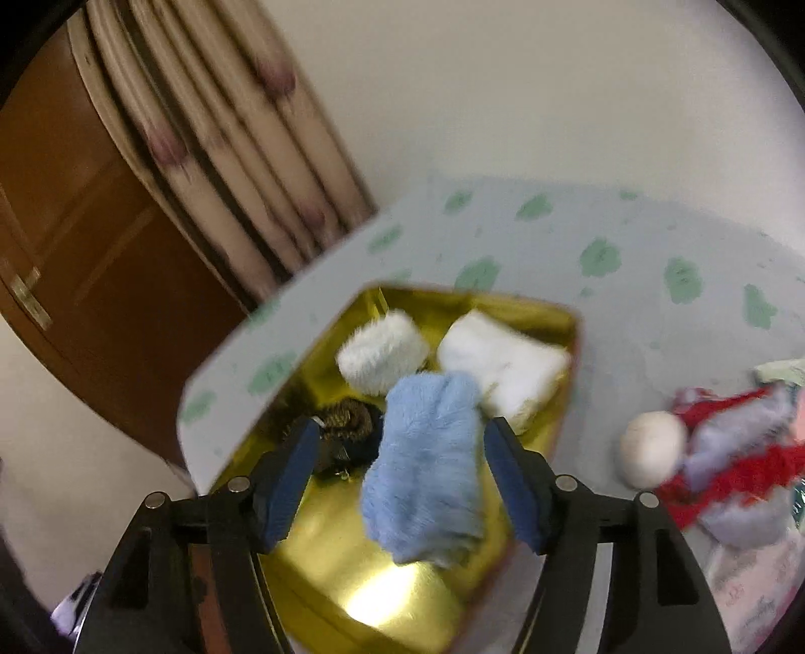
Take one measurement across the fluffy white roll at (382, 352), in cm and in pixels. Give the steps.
Physical size ≈ 6.3 cm
Edge pixels: (345, 381), (417, 327)
Size in the image = √((417 - 345)² + (381 - 327)²) = 90 px
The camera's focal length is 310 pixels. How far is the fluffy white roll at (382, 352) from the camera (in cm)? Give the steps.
Depth = focal length · physical size / size in the image = 310 · 6.3 / 90 = 21.7 cm
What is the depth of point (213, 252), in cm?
58.8
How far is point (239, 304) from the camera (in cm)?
67.2
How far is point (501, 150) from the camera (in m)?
0.406
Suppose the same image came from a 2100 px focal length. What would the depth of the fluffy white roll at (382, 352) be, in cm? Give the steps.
Depth = focal length · physical size / size in the image = 2100 · 6.3 / 90 = 147.0 cm
